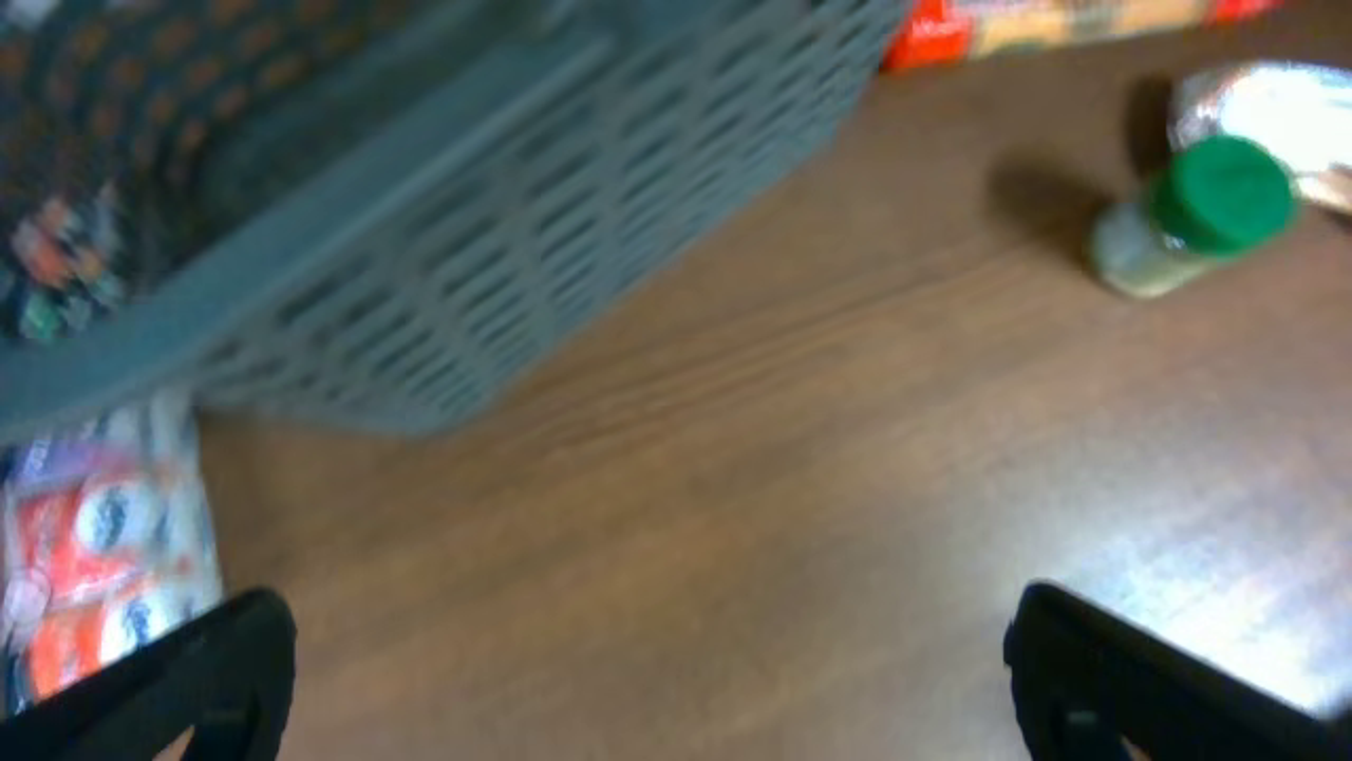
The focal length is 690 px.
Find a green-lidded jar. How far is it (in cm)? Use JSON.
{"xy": [1213, 210], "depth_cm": 36.5}
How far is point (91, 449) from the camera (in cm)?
33.0
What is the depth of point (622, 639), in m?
0.373
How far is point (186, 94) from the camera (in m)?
0.368
